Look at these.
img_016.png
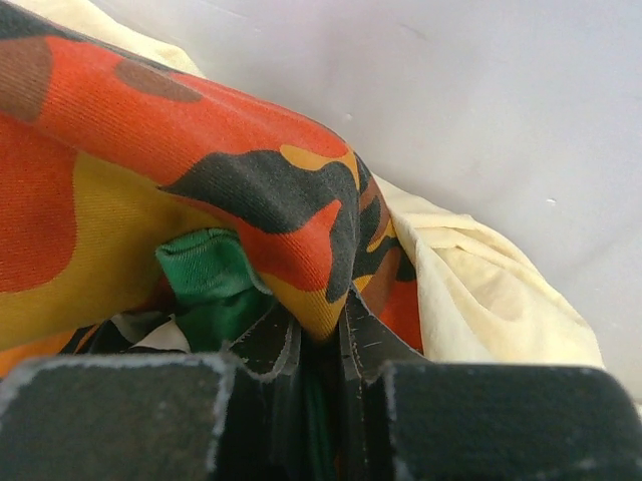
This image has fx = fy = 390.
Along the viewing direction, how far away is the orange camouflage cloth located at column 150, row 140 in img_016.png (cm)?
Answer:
Measured from the camera, the orange camouflage cloth located at column 150, row 140 in img_016.png is 8.4 centimetres away.
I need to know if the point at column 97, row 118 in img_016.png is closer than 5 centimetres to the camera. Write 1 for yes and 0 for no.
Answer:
0
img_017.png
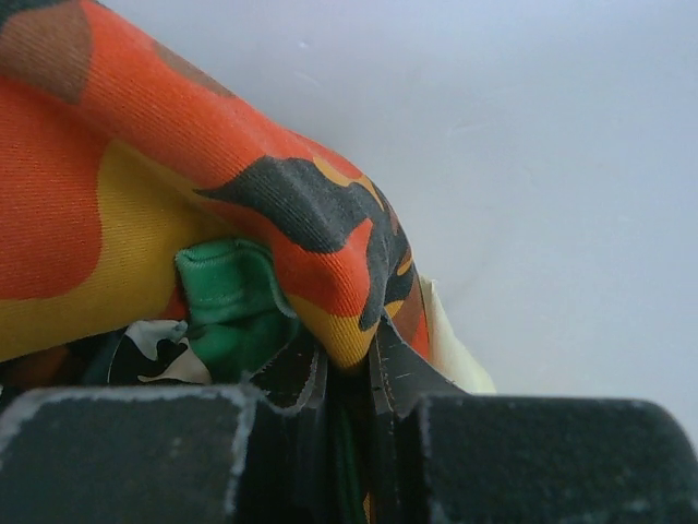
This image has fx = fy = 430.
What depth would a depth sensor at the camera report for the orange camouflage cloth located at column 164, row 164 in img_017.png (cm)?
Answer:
The z-distance from the camera to the orange camouflage cloth located at column 164, row 164 in img_017.png is 8.8 centimetres.
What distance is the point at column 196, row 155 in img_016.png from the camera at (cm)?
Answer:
By my estimate, the point at column 196, row 155 in img_016.png is 8.7 centimetres from the camera.
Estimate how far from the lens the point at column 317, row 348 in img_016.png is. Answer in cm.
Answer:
The camera is separated from the point at column 317, row 348 in img_016.png by 10.5 centimetres.
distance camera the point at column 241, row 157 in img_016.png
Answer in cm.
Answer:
Looking through the camera, the point at column 241, row 157 in img_016.png is about 9.5 centimetres away.
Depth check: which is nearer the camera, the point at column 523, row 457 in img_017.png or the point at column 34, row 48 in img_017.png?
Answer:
Looking at the point at column 523, row 457 in img_017.png and the point at column 34, row 48 in img_017.png, what sits nearer the lens is the point at column 523, row 457 in img_017.png.
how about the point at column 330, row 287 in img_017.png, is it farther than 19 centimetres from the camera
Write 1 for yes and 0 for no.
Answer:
0
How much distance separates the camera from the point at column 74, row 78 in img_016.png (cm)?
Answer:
From the lens, the point at column 74, row 78 in img_016.png is about 7.9 centimetres away.
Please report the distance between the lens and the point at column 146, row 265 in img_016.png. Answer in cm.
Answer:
The z-distance from the camera to the point at column 146, row 265 in img_016.png is 12.5 centimetres.
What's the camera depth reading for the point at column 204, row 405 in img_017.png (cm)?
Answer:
Looking through the camera, the point at column 204, row 405 in img_017.png is about 3.5 centimetres away.
